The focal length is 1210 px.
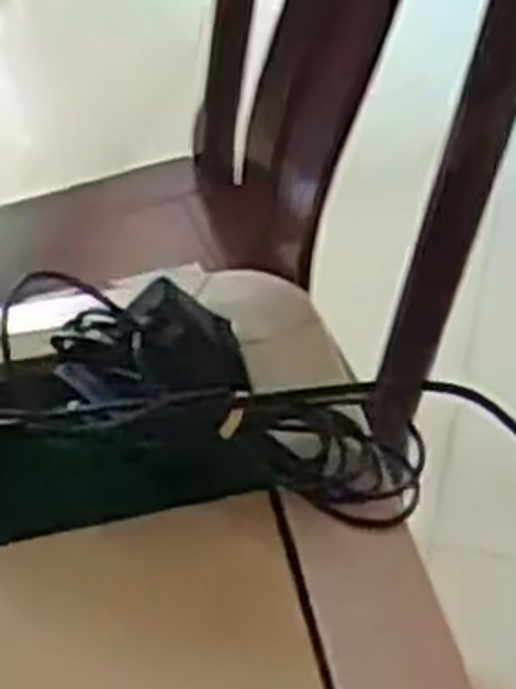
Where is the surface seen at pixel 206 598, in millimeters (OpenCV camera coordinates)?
(-24, 121, 569)

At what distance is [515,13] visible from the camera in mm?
769

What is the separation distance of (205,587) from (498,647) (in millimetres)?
845

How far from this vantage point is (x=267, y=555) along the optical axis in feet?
1.837

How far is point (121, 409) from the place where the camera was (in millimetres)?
542

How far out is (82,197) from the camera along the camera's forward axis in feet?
3.892

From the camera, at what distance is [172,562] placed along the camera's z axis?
0.560 metres

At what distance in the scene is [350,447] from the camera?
559mm

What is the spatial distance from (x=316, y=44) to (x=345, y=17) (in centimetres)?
5.7

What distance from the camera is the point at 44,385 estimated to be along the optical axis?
55.6 centimetres

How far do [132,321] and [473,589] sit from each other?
0.904 metres

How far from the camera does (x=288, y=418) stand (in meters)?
0.549

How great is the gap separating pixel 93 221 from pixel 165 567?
0.676 meters

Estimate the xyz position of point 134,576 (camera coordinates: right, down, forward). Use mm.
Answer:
(-58, 109, 560)

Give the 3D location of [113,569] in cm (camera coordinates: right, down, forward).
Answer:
(-6.7, 10.5, 55.7)

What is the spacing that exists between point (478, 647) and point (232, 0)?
747 mm

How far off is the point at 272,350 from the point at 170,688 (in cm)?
17.5

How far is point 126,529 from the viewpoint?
1.804 ft
